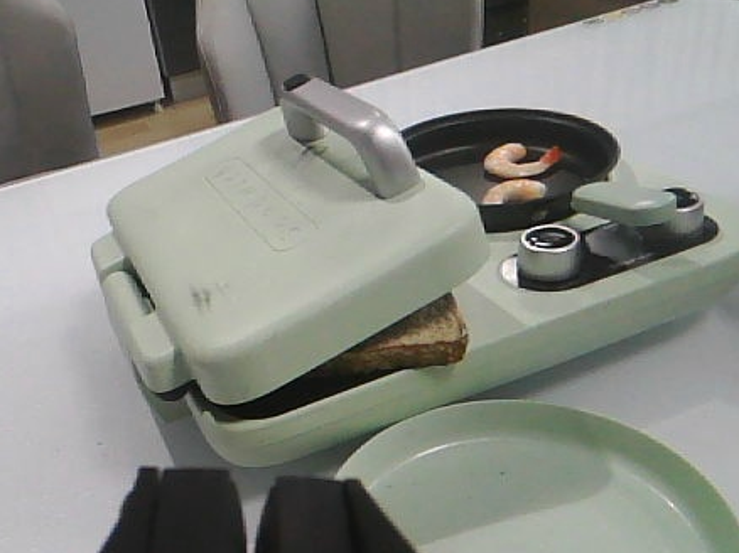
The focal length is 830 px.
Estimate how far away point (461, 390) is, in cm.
44.3
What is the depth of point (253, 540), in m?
0.422
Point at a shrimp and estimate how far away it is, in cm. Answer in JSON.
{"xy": [517, 191], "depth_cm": 55.5}
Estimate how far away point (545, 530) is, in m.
0.393
